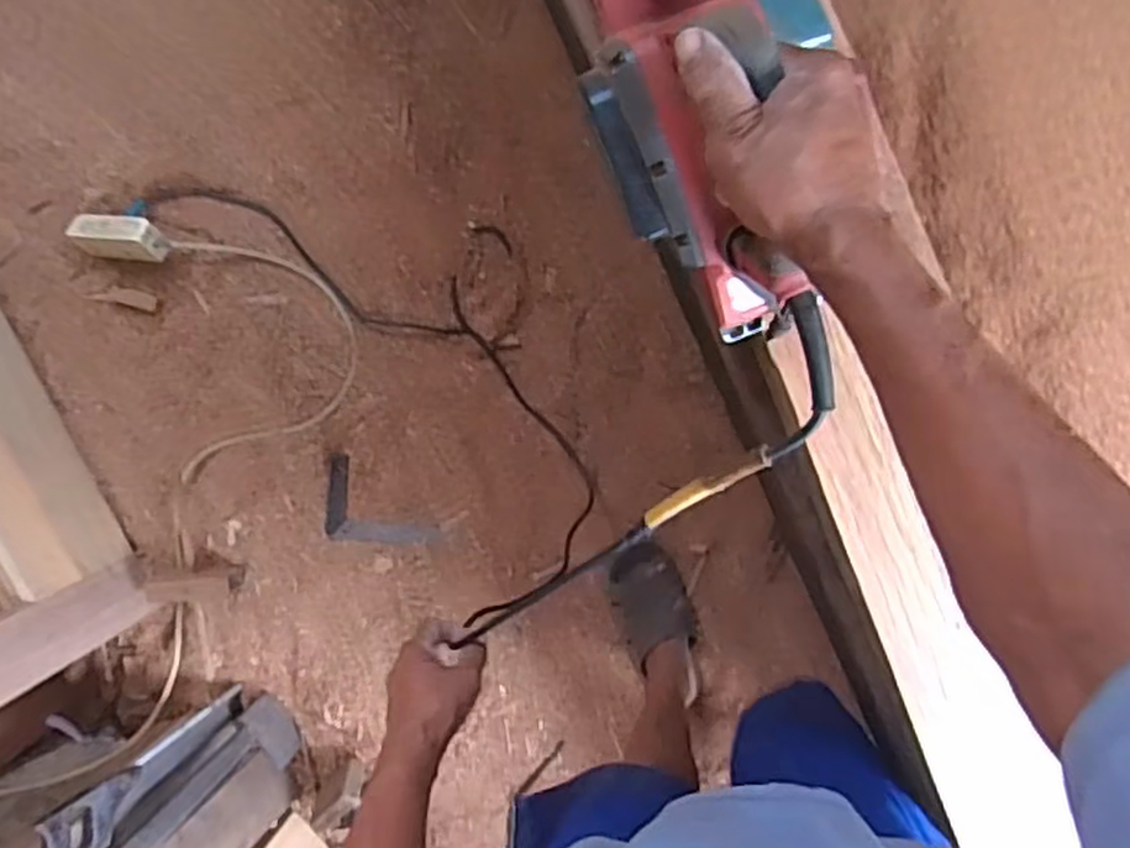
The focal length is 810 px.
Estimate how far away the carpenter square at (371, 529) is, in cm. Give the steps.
Edge pixels: (329, 455), (435, 541)
True size ≈ 21.7 cm
Size in the image = √((435 - 329)² + (541 - 455)²) = 136 px
Distance from the camera = focal length × true size / size in the image = 810 × 21.7 / 136 = 129.2 cm
